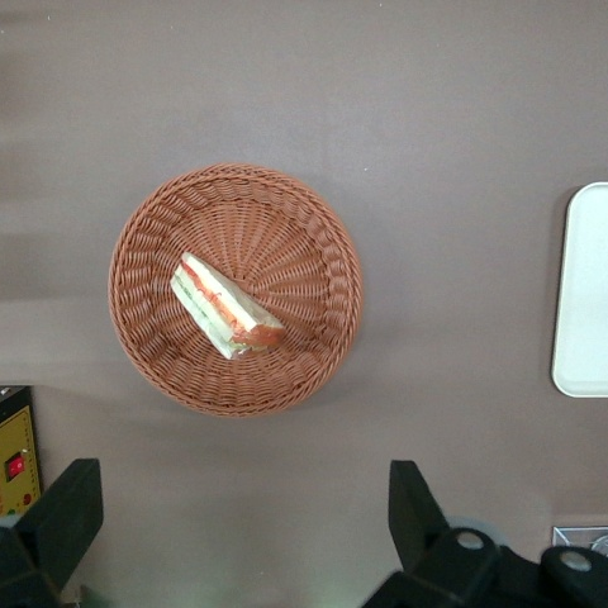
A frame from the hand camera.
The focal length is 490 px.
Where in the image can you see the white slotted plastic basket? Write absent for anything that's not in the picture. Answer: absent
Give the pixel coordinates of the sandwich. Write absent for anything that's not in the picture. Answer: <223, 308>
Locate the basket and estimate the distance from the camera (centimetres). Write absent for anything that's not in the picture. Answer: <300, 215>, 57 centimeters
